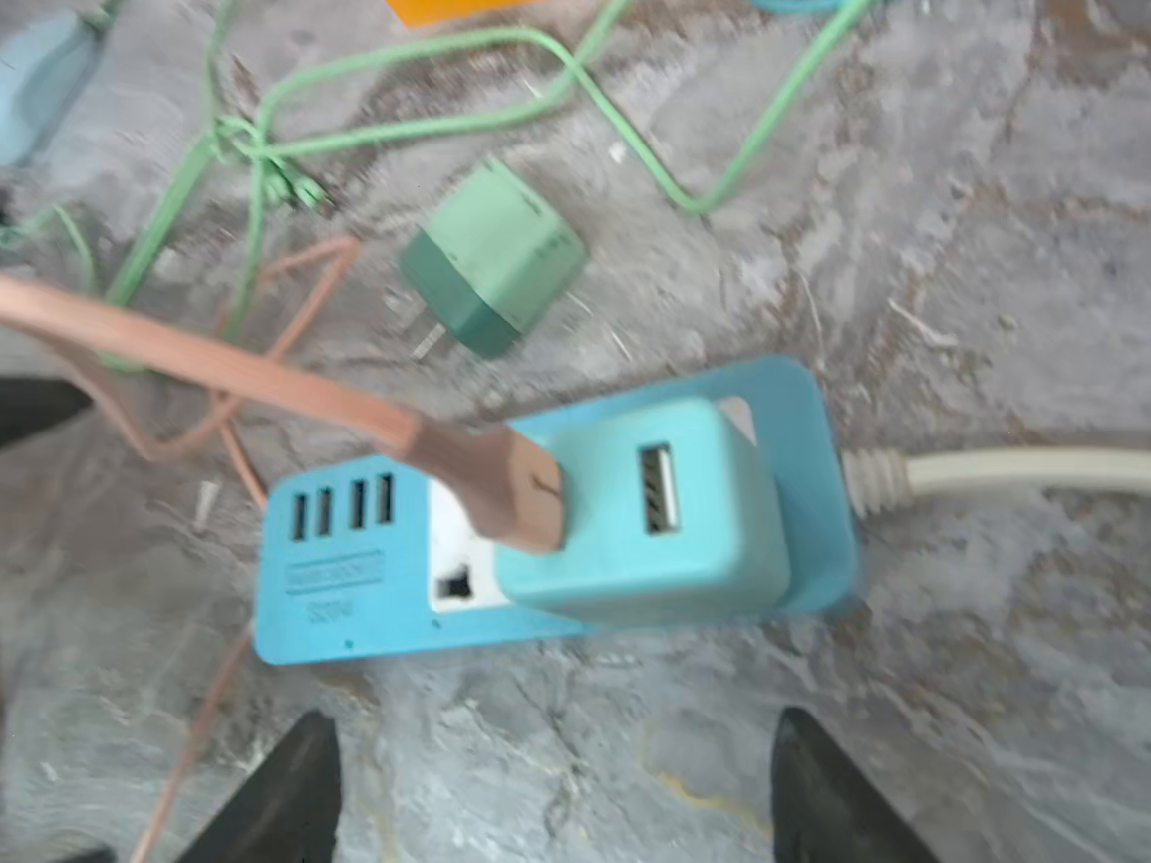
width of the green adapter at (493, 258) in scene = 4.6 centimeters.
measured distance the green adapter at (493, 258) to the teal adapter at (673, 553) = 11.8 centimeters.
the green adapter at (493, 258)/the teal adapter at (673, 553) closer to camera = The teal adapter.
